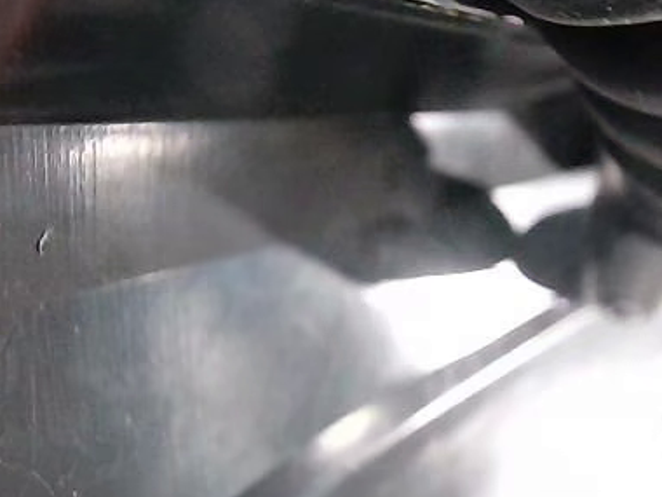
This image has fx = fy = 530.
### Out of the surface at (131, 32) and the surface at (223, 365), which is closer in? Tell me briefly.
The surface at (131, 32) is the nearer one.

### Out of the surface at (47, 183) and the surface at (464, 265), which is closer in? Tell me briefly.
The surface at (47, 183) is the nearer one.

### distance from camera to the surface at (197, 187)? (in centimeters) Tell me briefly.
The camera is 8.2 cm from the surface at (197, 187).

### Give an estimate of the distance between the surface at (464, 265) and the surface at (47, 183). (in centimeters) Tell me briefly.
Roughly 7.7 cm in a straight line.

